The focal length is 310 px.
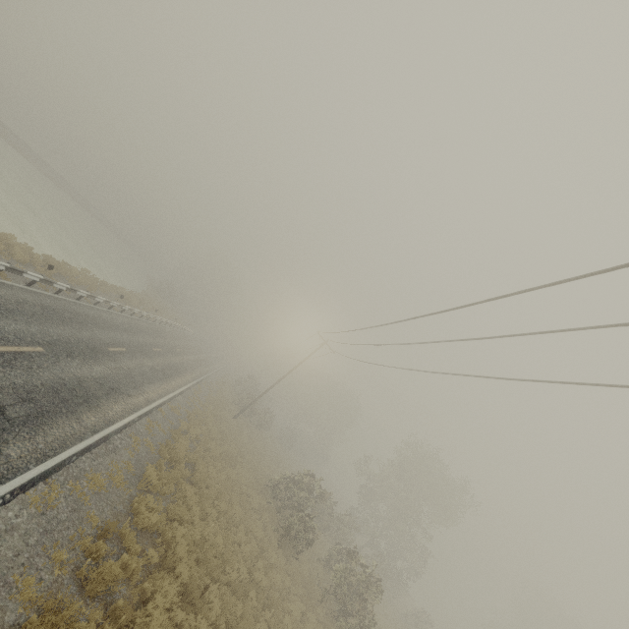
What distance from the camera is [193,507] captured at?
38.4ft

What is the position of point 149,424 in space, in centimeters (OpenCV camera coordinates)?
(-754, 502, 1441)

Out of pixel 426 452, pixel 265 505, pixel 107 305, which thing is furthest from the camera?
pixel 426 452

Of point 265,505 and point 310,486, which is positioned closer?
point 265,505

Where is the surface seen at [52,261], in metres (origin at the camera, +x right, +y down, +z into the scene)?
(-15.39, -3.09, 18.48)

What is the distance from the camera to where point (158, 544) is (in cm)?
925

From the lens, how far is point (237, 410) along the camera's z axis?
34.5 meters

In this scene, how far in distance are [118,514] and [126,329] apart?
1508cm

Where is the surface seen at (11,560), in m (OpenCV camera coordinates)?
(-5.51, 4.48, 5.72)

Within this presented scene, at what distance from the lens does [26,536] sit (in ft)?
20.5

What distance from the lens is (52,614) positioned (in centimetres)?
535

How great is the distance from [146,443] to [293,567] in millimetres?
10068

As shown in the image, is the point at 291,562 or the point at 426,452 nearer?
the point at 291,562

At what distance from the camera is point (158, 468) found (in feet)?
38.5

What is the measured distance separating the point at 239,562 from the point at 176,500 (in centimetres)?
338

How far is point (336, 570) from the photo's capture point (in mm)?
16000

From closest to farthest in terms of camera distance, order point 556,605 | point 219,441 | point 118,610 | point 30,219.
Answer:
point 118,610 → point 219,441 → point 30,219 → point 556,605

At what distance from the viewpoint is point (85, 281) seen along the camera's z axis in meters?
20.5

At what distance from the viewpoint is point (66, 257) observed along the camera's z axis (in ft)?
81.2

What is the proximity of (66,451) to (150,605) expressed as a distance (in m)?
4.45

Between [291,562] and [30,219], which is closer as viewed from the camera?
[291,562]
